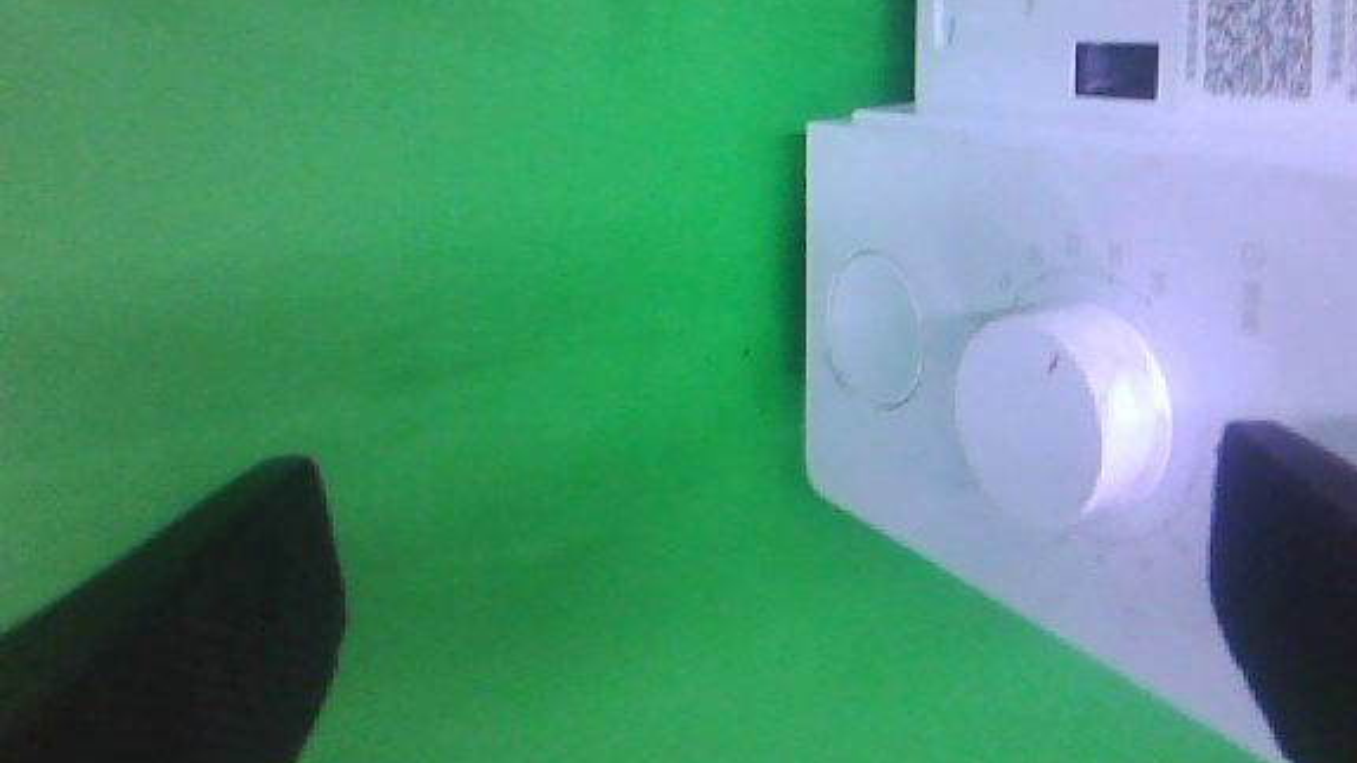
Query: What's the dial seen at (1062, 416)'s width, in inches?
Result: My estimate is 1.5 inches.
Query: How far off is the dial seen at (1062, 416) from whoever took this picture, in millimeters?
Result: That's 196 millimeters.
